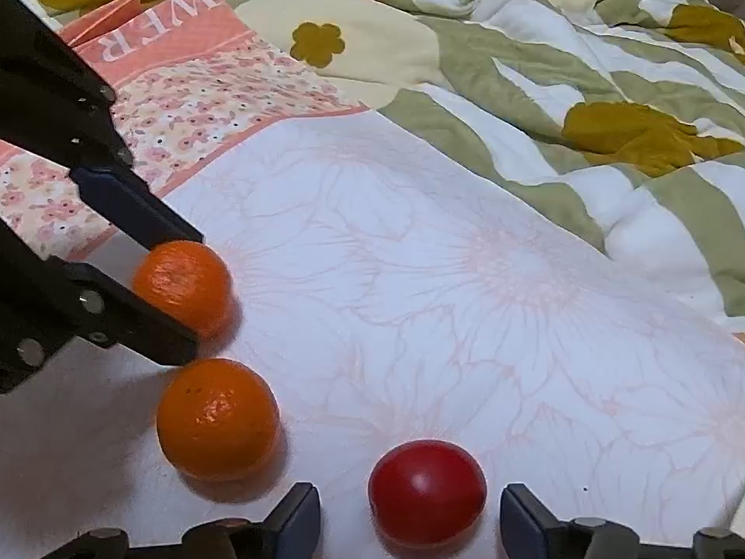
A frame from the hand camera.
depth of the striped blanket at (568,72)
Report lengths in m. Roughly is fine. 0.61 meters
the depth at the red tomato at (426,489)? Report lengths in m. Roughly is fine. 0.15 meters
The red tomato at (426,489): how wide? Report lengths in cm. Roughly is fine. 3 centimeters
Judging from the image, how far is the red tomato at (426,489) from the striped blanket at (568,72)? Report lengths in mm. 618 millimeters
